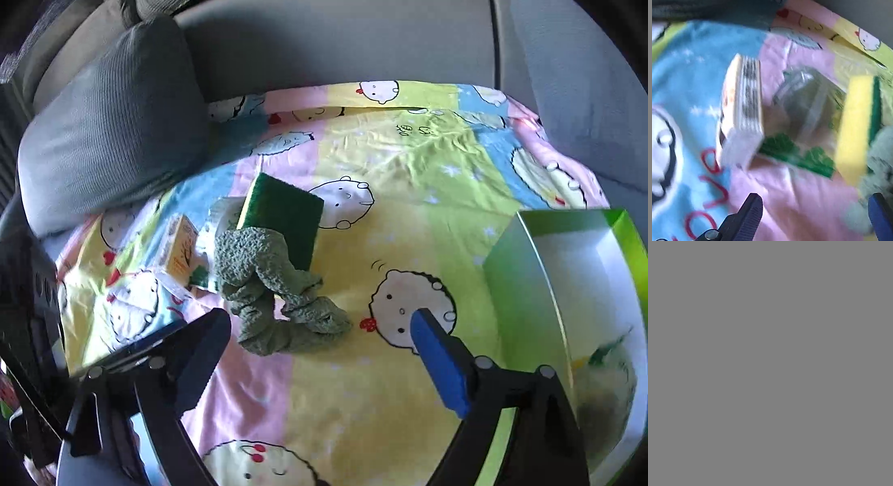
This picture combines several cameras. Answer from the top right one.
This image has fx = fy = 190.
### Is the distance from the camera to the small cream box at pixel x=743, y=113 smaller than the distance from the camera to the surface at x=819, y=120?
yep

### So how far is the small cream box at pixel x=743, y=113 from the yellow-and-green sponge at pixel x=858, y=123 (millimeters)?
Around 82 mm.

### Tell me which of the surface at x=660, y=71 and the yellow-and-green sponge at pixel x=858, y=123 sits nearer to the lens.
The closer one is the yellow-and-green sponge at pixel x=858, y=123.

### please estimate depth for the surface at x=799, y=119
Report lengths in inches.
Estimated at 5.6 in.

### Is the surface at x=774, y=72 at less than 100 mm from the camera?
nope

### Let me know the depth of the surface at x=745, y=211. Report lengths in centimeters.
Roughly 9.1 cm.

